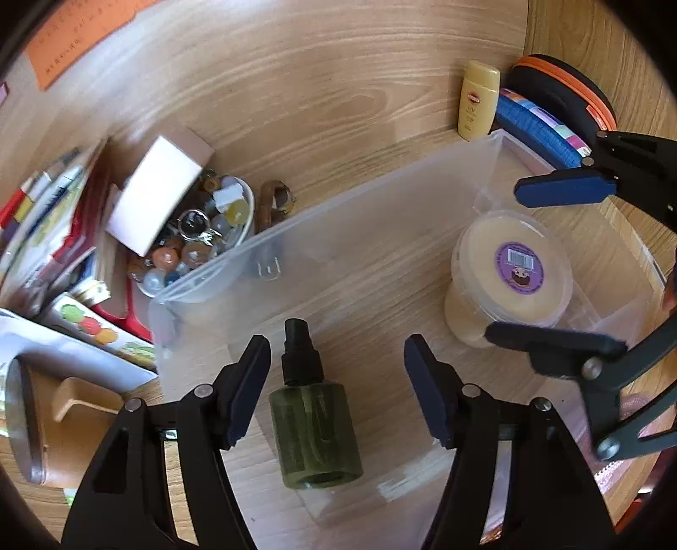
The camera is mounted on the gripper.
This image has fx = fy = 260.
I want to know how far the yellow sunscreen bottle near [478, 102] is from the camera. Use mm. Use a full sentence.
The yellow sunscreen bottle near [478, 102] appears at a camera distance of 210 millimeters.
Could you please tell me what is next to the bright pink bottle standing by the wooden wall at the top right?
That bottle is yellow, not pink; a black case with orange trim is beside it.
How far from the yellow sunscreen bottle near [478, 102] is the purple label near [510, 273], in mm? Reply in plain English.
Straight-line distance, the purple label near [510, 273] to the yellow sunscreen bottle near [478, 102]: 231 millimeters.
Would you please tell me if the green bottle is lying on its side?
No, it's upright.
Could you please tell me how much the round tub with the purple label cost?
Can't tell from the photo.
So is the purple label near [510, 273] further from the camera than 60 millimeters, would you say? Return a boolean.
true
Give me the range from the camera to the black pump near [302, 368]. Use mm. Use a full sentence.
In camera coordinates, the black pump near [302, 368] has a depth of 128 millimeters.
